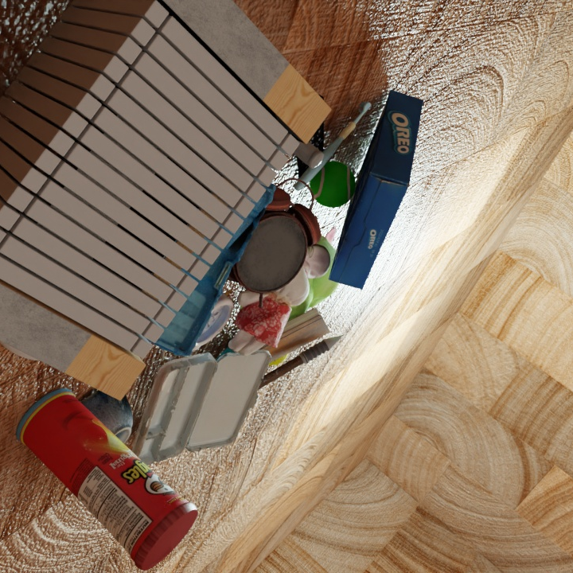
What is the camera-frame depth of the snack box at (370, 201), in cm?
105.6
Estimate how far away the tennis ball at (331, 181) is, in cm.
103.3
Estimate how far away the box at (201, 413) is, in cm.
107.1
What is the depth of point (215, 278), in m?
0.735
